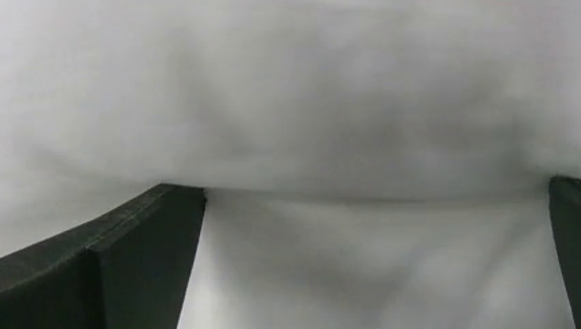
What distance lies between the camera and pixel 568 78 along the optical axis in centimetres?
12.0

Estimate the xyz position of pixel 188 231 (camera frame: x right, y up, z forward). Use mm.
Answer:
(-23, -15, 144)

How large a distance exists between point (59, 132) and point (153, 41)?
1.30 inches

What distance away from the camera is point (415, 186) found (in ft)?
0.47

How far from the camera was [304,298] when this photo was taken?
0.510 feet

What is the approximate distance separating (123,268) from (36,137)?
0.06 meters

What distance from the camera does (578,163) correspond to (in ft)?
0.41

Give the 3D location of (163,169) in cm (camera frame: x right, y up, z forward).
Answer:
(-3.1, -0.1, 15.5)

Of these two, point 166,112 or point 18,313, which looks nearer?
point 18,313

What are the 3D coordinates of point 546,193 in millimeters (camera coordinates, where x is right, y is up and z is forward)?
(62, -7, 136)

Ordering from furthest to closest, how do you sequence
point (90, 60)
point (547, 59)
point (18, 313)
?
point (90, 60) → point (547, 59) → point (18, 313)

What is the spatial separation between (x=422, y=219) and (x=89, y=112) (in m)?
0.09

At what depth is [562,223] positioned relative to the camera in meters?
0.14

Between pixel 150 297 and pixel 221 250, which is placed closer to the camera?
pixel 150 297

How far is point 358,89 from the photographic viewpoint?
135 mm

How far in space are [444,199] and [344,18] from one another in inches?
1.98

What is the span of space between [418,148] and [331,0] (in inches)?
1.57

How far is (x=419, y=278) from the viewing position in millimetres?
147

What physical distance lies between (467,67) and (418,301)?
0.06 metres

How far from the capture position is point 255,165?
0.492ft

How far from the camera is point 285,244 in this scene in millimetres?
154

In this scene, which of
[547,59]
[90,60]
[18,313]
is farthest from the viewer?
[90,60]
